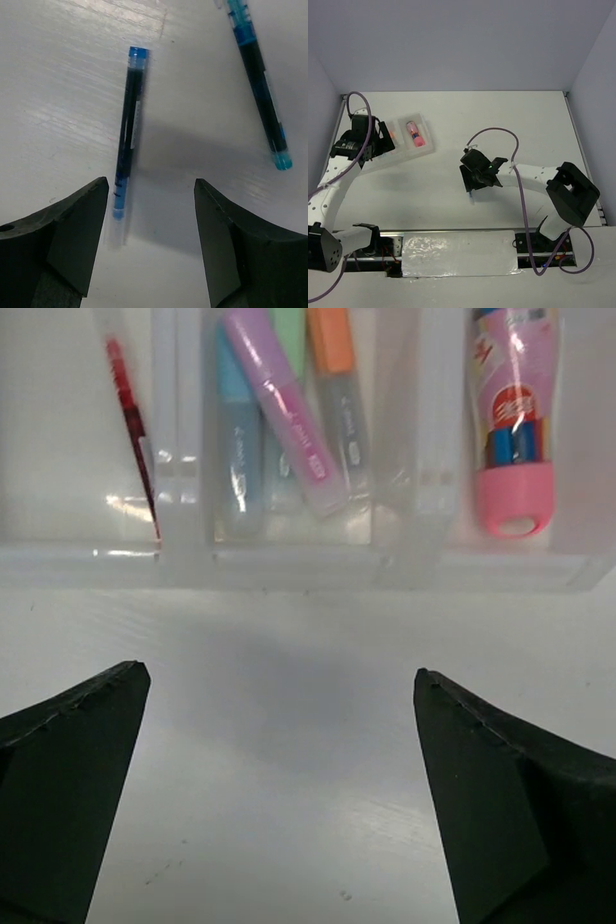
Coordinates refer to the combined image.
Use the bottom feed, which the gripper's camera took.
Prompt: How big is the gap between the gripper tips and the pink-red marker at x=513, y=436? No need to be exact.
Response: 22 centimeters

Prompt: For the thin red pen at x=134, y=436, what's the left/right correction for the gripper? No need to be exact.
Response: left 9 centimeters

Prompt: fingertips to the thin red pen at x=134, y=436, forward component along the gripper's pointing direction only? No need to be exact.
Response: 18 centimeters

